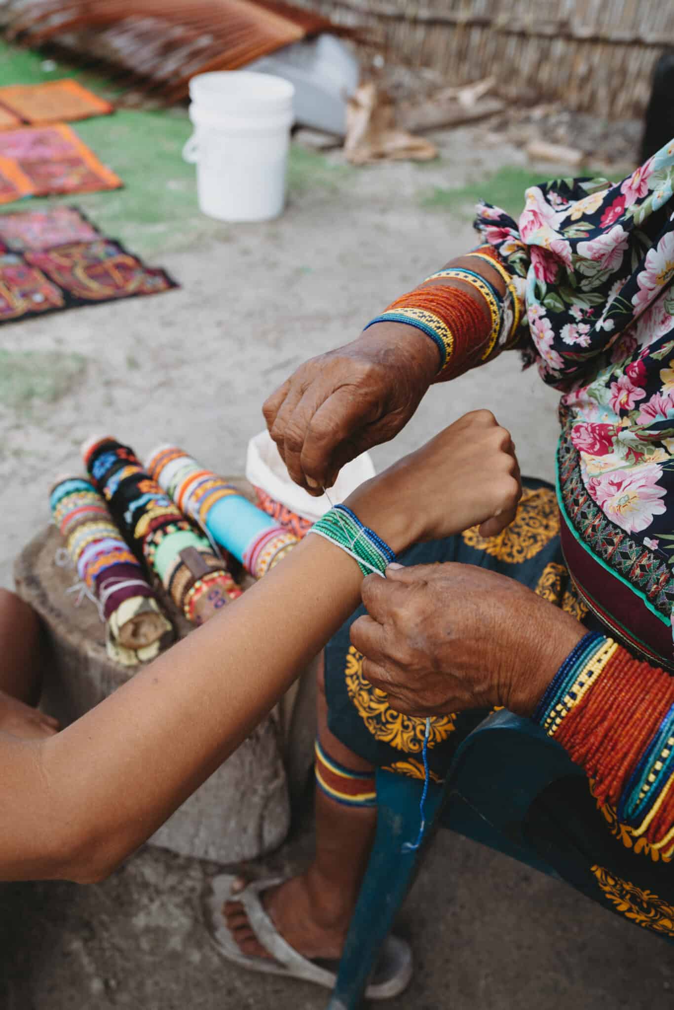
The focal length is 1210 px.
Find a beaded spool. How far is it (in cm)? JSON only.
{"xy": [108, 572], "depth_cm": 133.8}
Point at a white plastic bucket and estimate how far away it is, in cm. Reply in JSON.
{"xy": [240, 143], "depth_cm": 272.0}
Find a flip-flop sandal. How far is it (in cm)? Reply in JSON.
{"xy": [286, 955], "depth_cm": 137.1}
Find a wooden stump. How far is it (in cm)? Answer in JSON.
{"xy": [236, 786], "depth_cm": 141.8}
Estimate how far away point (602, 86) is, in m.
3.828
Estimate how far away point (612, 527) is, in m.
1.089
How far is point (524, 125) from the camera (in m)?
3.823
